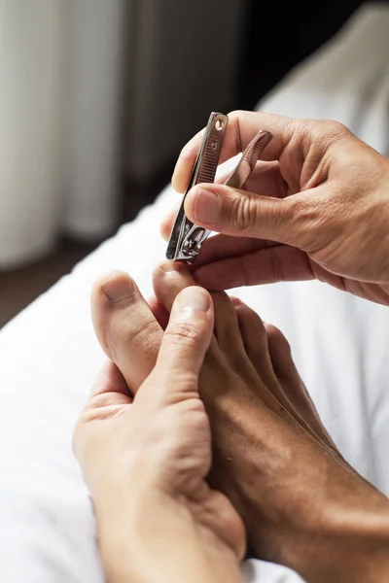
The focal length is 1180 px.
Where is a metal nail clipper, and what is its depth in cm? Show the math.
Location: (207, 173)
Edge pixels: (174, 258), (227, 117)
Span in pixels = √((227 - 174)² + (258 - 117)²) = 151 px
True span ≈ 8.0 cm
Depth = focal length × true span / span in pixels = 1180 × 8.0 / 151 = 62.5 cm
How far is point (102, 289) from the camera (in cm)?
61.4
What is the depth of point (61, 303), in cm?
68.0
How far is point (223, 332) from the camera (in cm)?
64.2
